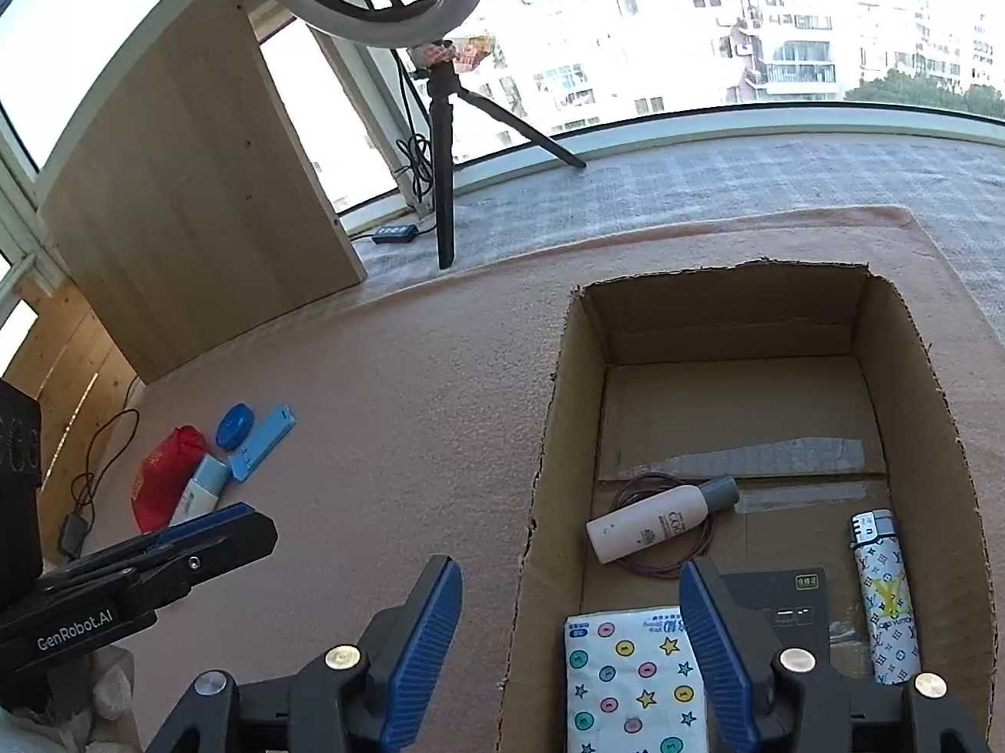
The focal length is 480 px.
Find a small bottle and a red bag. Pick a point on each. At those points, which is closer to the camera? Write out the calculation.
Small bottle: pixel (644, 522), depth ≈ 20.8 cm
Red bag: pixel (165, 470), depth ≈ 34.4 cm
Compare the depths: 20.8 < 34.4
Closer to the camera: small bottle
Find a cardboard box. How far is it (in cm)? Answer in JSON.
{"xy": [795, 379], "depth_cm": 24.4}
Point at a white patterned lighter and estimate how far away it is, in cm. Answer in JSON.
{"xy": [876, 547], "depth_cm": 17.5}
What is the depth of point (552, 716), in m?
0.169
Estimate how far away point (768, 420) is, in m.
0.237
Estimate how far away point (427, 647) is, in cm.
8.5
